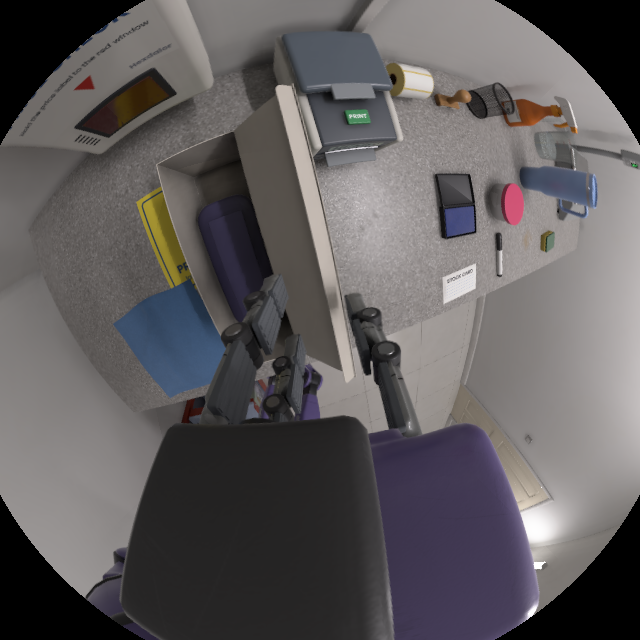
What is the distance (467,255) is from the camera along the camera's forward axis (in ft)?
1.459

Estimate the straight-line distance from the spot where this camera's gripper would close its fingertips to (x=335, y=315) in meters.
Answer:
0.037

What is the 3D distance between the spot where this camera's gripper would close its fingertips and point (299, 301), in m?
0.087

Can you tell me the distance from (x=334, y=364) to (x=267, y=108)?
0.272 metres

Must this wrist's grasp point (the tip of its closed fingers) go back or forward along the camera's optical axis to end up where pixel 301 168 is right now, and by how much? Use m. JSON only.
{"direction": "back", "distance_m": 0.028}

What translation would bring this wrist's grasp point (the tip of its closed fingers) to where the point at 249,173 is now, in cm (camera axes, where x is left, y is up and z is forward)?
(7.0, 14.9, 2.2)

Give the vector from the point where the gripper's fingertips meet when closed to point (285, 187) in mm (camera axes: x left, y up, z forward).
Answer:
(29, 115, 5)

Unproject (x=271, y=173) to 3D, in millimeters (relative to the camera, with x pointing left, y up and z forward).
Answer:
(42, 128, 159)

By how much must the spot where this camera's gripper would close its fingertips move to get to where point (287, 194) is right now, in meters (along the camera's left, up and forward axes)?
(0.028, 0.109, 0.008)

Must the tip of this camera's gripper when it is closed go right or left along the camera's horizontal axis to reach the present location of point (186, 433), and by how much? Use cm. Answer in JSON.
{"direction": "left", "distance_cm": 2.0}

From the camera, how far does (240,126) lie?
0.145m

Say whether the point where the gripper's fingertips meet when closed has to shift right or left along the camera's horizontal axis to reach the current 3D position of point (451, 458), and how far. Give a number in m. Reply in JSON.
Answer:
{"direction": "right", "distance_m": 0.025}

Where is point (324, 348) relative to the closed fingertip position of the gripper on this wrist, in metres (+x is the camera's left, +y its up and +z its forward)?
(-0.005, -0.029, 0.097)

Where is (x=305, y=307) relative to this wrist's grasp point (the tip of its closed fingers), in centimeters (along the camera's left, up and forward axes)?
(1.6, 1.7, 7.9)

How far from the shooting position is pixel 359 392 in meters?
1.987

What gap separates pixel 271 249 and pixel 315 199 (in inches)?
3.61

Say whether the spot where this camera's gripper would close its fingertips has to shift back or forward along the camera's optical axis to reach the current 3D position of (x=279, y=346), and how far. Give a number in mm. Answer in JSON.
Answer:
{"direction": "forward", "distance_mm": 167}

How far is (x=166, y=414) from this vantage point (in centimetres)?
104.0

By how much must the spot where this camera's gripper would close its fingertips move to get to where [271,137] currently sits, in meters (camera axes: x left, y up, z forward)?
(0.041, 0.155, -0.019)

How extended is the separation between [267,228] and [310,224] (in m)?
0.080
